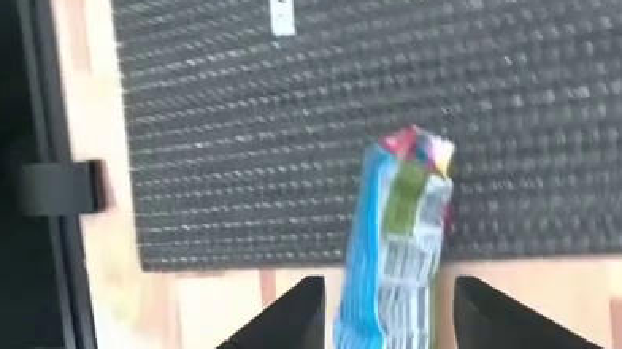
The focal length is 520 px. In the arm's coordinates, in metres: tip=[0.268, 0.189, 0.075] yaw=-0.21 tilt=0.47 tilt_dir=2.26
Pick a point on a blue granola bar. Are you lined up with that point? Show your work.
Blue granola bar: pixel (391, 300)
Where the gripper would land: (461, 242)
Offset right in the picture ≈ -0.017 m
Offset up in the picture ≈ -0.016 m
Picture right, in the arm's axes = (cos(yaw), sin(yaw)) = (cos(-0.21), sin(-0.21)) = (0.978, -0.208)
Picture up, in the arm's axes = (-sin(yaw), cos(yaw)) = (0.208, 0.978)
Move = offset right × picture right + offset up × picture up = -0.017 × (0.978, -0.208) + (-0.016) × (0.208, 0.978) = (-0.020, -0.012) m
New position = tip + move = (0.268, 0.189) + (-0.020, -0.012) = (0.248, 0.177) m
Distance to move = √((-0.020)² + (-0.012)²) = 0.023 m
Lined up (within 0.02 m)? 0.023 ≥ 0.02, so no
